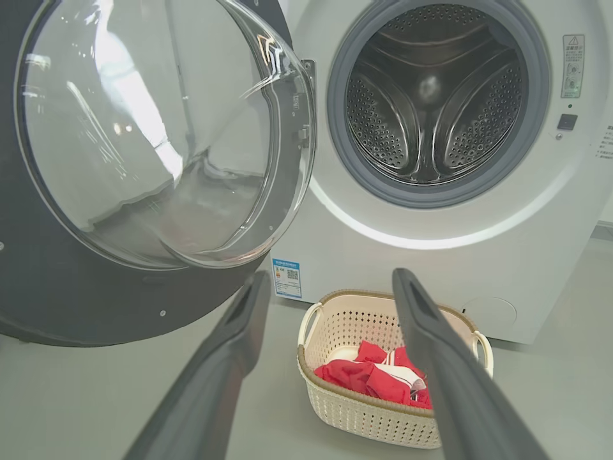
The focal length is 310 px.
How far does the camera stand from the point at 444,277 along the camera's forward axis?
0.581 metres

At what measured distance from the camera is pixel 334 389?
0.403m

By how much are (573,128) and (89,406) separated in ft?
2.706

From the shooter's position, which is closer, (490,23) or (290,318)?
(490,23)

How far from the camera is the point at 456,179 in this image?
0.510 meters

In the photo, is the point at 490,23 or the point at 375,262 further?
the point at 375,262

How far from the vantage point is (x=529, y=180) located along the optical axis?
0.465 metres

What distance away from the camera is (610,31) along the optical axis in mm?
343

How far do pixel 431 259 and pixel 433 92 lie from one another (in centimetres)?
37.9

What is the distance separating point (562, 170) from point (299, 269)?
1.631 feet

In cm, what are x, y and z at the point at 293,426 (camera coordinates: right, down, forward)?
(-2.0, 31.7, 48.7)

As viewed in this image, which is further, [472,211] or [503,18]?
[472,211]

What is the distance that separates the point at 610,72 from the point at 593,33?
5.5 cm

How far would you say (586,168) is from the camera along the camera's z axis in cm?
42.0

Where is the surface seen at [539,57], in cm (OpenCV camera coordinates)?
(30.3, -22.5, 38.5)

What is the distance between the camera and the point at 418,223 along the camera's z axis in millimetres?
560

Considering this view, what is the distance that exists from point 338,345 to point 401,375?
0.142 meters

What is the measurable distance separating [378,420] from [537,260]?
0.378 m

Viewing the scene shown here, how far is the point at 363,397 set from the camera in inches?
15.42

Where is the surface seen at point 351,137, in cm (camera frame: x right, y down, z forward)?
(7.9, -15.9, 54.1)

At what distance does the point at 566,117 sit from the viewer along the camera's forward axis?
411mm
